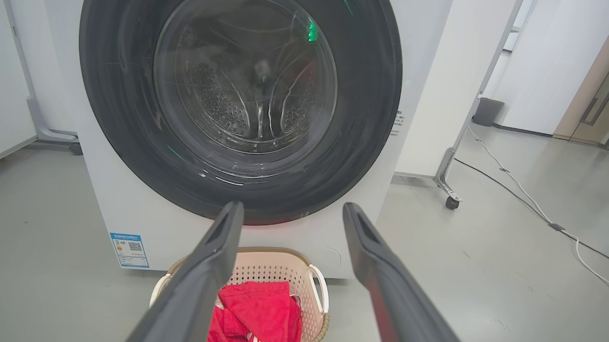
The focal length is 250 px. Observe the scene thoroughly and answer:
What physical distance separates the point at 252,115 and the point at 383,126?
0.23m

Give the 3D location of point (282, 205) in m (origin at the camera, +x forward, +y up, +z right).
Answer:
(0.459, -0.065, -0.040)

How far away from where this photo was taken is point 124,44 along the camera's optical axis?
13.89 inches

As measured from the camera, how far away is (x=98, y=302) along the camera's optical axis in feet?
1.44

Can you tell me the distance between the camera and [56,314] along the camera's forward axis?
40.2cm

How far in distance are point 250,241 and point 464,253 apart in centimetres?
65.8

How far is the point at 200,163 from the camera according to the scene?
44.5 cm

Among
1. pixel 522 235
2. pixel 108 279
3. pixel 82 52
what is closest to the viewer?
pixel 82 52

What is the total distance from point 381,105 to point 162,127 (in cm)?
36.1

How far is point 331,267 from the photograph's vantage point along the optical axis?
613 millimetres

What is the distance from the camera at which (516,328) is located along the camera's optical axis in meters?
0.53

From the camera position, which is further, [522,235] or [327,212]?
[522,235]

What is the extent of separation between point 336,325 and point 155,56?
0.61 meters

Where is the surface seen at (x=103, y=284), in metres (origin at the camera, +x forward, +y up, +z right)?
(0.475, -0.231, -0.409)

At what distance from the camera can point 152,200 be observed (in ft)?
1.59

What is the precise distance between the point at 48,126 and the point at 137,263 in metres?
0.84

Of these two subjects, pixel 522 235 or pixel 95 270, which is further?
pixel 522 235

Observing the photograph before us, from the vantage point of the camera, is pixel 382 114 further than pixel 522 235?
No

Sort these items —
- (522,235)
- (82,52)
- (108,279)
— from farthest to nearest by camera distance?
1. (522,235)
2. (108,279)
3. (82,52)

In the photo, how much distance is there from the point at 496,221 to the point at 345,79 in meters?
0.96

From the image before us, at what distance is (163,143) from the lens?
423mm

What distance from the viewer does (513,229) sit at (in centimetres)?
93.4

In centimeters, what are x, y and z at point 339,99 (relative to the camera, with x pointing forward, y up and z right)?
(40.8, 11.3, 5.6)
